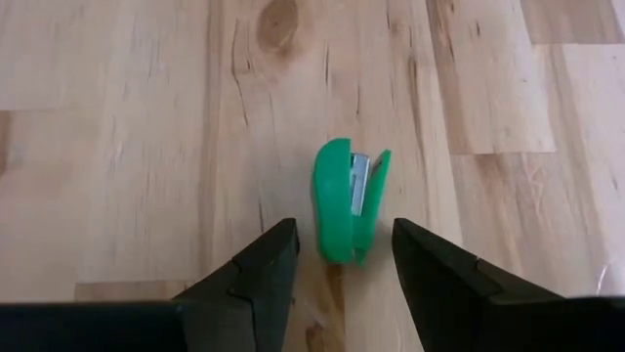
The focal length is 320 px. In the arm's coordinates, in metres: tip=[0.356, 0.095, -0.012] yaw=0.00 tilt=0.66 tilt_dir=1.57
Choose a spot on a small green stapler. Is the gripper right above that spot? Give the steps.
Small green stapler: at (351, 199)
Going straight down, the gripper lands at: (348, 230)
Error right in the picture ≈ 0.000 m
Error up in the picture ≈ 0.009 m
Picture right, in the arm's axes = (cos(yaw), sin(yaw)) = (cos(0.00), sin(0.00)) = (1.000, 0.000)
Picture up, in the arm's axes = (-sin(yaw), cos(yaw)) = (0.000, 1.000)
Move = error right × picture right + error up × picture up = 0.000 × (1.000, 0.000) + 0.009 × (0.000, 1.000) = (0.000, 0.009) m
Target = tip + move = (0.356, 0.095) + (0.000, 0.009) = (0.356, 0.104) m
Distance to move = √(0.000² + 0.009²) = 0.009 m
Lined up (within 0.02 m)? 0.009 < 0.02, so yes
